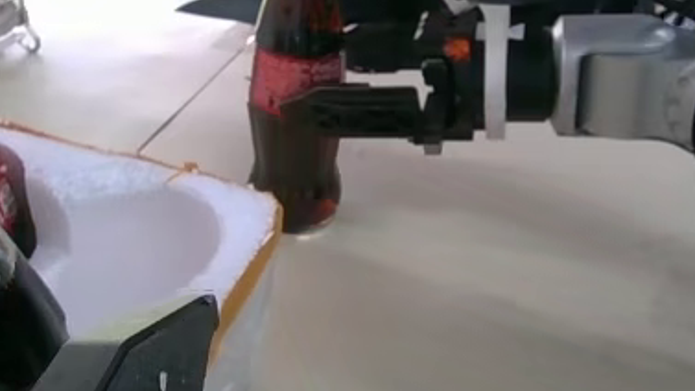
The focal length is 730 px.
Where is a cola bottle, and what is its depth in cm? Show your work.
Position in the image: (297, 32)
Edge pixels: (254, 64), (344, 67)
Size in pixels = √((344 − 254)² + (67 − 64)²) = 90 px
True size ≈ 4.7 cm
Distance from the camera = focal length × true size / size in pixels = 730 × 4.7 / 90 = 38.1 cm
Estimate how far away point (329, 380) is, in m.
0.336
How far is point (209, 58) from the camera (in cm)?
60.5
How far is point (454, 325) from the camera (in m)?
0.376
